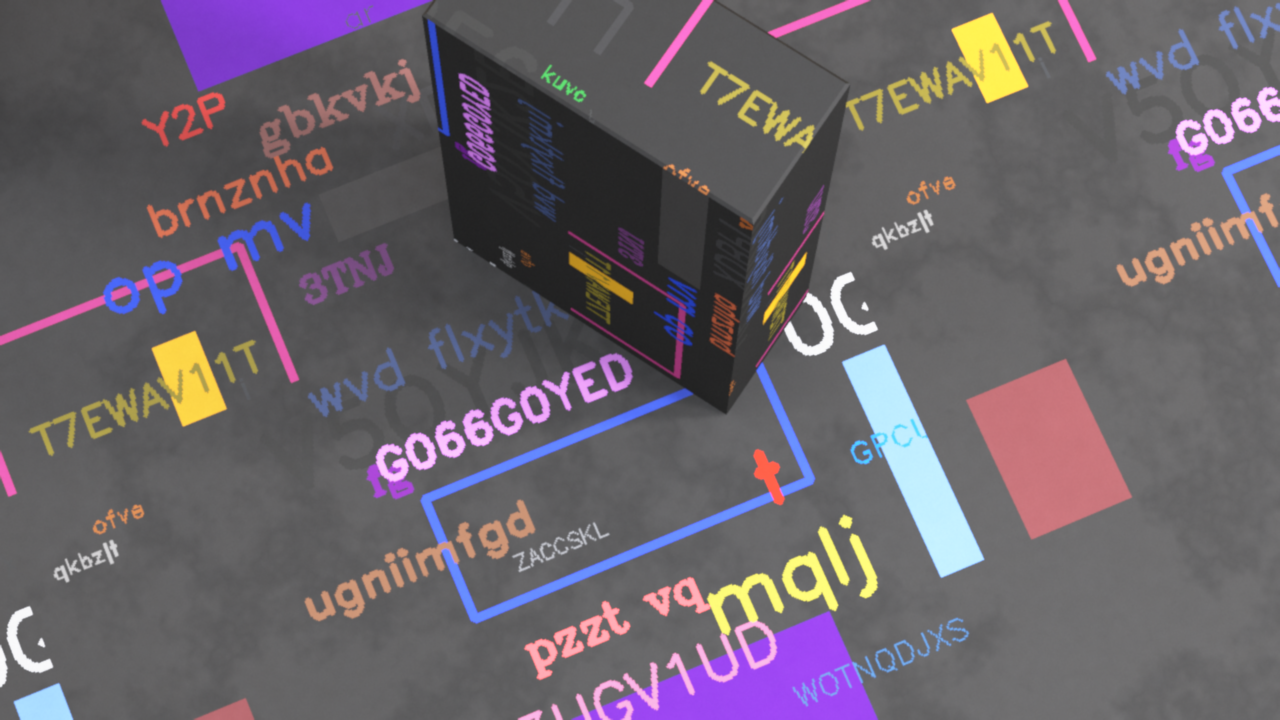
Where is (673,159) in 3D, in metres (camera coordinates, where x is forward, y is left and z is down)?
(0.736, -0.008, -0.045)

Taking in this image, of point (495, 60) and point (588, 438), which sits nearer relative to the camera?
point (495, 60)

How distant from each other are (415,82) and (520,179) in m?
0.12

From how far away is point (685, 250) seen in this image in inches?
30.78

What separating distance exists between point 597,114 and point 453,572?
0.19 metres

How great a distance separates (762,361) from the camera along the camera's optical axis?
897mm

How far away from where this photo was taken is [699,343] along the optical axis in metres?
0.85

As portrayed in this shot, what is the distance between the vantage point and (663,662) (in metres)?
0.88

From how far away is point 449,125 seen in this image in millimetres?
810

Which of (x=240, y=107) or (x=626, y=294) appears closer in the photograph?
(x=626, y=294)

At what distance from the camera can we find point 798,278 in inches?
33.95

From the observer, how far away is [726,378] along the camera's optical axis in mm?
860

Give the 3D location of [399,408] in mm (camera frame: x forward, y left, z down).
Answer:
(894, 66, 13)

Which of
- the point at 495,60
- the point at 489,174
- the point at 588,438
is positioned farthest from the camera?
the point at 588,438

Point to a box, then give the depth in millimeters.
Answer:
(640, 169), 748 millimeters

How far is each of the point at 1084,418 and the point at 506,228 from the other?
0.551 feet

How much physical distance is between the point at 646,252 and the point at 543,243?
0.06 m

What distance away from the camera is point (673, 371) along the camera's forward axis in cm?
88.7
